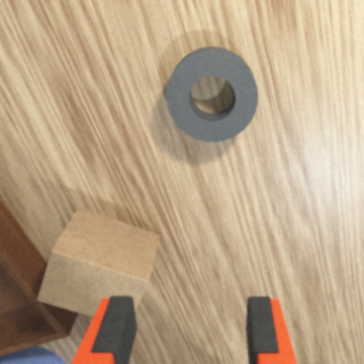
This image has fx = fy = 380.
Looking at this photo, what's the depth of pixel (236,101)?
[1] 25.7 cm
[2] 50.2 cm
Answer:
1
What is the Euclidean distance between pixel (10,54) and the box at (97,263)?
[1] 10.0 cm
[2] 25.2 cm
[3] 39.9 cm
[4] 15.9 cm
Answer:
4
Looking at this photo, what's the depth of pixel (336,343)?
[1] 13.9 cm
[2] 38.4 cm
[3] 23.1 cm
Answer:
2
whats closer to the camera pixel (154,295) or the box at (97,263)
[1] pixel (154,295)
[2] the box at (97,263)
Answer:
2
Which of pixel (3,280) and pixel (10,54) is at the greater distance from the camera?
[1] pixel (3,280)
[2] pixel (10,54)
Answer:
1
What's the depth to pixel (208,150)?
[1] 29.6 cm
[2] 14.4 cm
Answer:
1
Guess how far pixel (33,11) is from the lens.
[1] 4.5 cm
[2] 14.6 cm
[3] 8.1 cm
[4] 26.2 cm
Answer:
4
